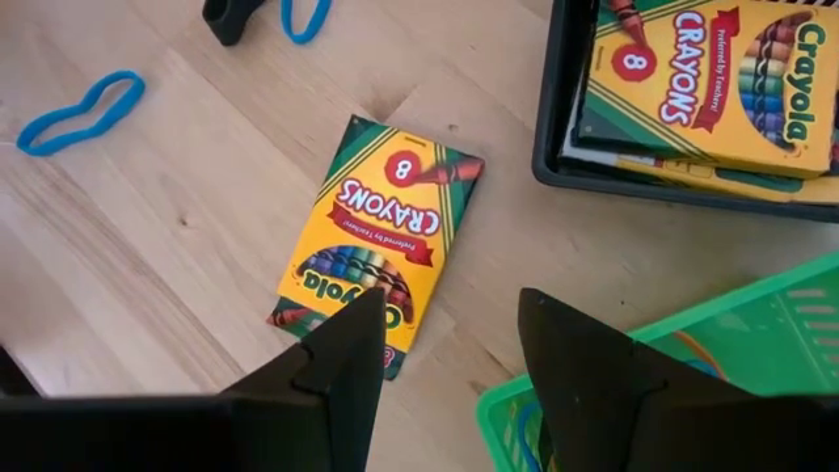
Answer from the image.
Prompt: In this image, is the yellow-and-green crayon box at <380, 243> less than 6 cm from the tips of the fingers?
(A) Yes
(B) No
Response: (B)

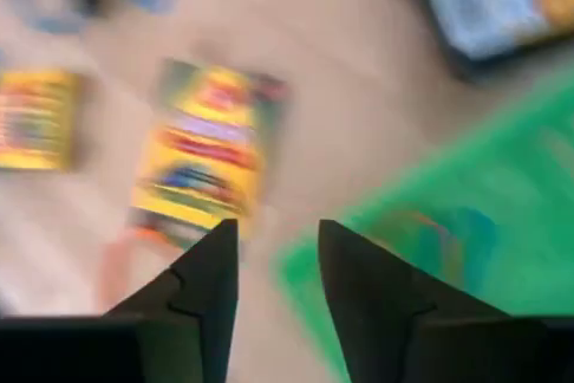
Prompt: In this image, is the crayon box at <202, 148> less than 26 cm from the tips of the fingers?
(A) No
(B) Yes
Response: (B)

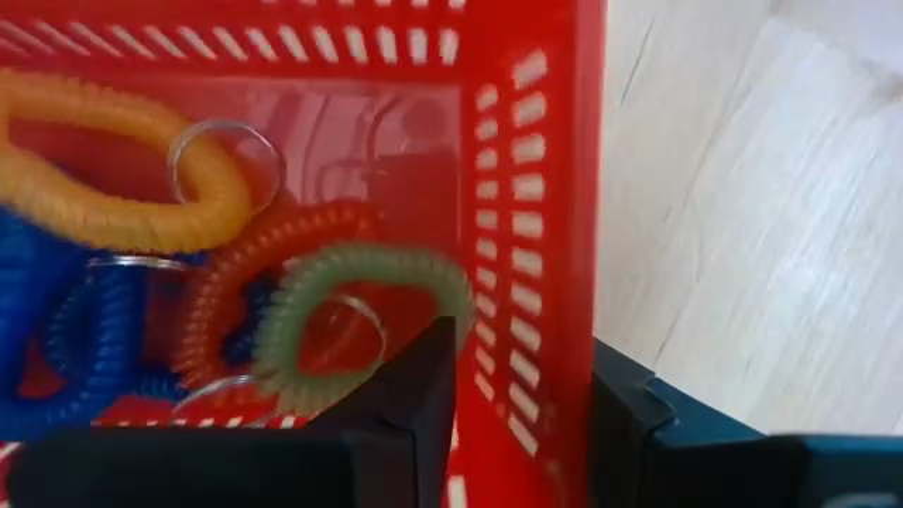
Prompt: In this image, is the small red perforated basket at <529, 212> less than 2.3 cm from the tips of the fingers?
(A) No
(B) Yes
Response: (A)

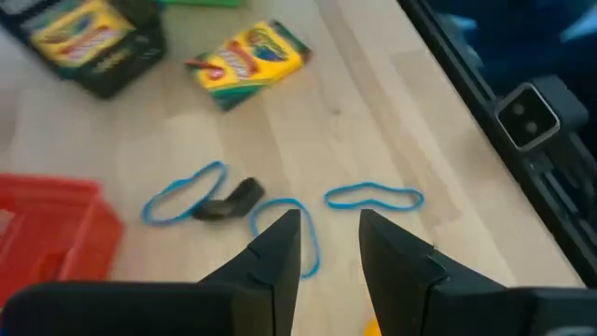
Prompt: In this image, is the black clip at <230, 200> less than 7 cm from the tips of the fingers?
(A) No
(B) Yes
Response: (A)

